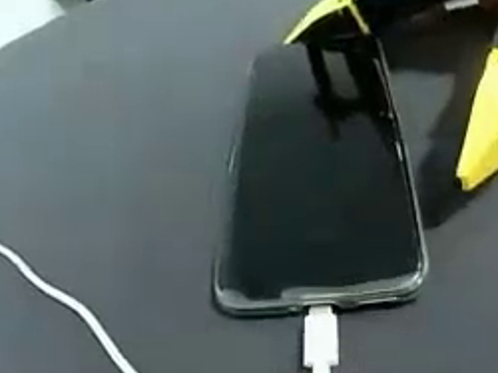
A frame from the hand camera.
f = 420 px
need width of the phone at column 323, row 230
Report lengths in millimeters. Approx. 77 mm.
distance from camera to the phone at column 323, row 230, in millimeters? Approx. 159 mm.
